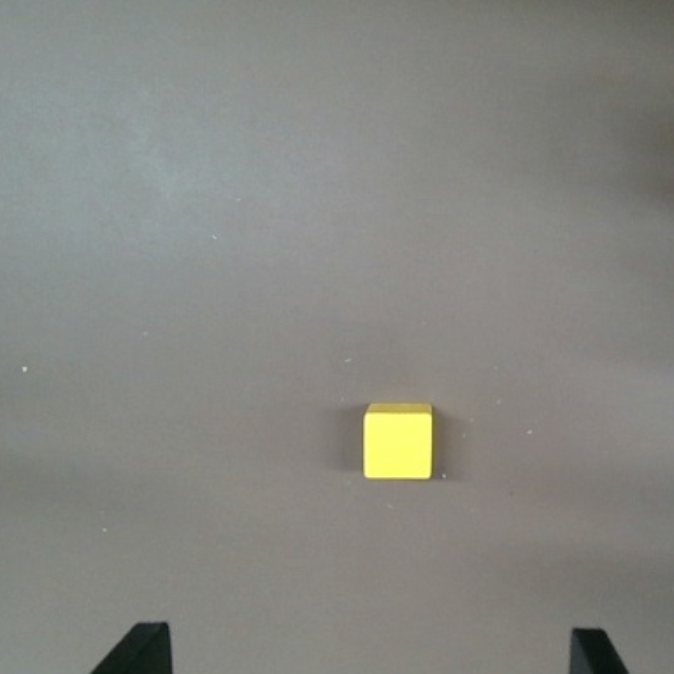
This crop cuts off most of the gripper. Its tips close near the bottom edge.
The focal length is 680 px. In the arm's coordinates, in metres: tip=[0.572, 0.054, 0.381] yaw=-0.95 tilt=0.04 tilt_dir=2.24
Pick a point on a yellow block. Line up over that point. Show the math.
Yellow block: at (395, 429)
Where the gripper would land: (420, 424)
Gap right in the picture ≈ -0.018 m
Gap up in the picture ≈ -0.003 m
Picture right, in the arm's axes = (cos(yaw), sin(yaw)) = (cos(-0.95), sin(-0.95)) = (0.582, -0.813)
Picture up, in the arm's axes = (-sin(yaw), cos(yaw)) = (0.813, 0.582)
Move = gap right × picture right + gap up × picture up = -0.018 × (0.582, -0.813) + (-0.003) × (0.813, 0.582) = (-0.013, 0.013) m
Target = tip + move = (0.572, 0.054) + (-0.013, 0.013) = (0.559, 0.067) m
Distance to move = √((-0.013)² + 0.013²) = 0.018 m
Lined up before moving (within 0.02 m)? 0.018 < 0.02, so yes
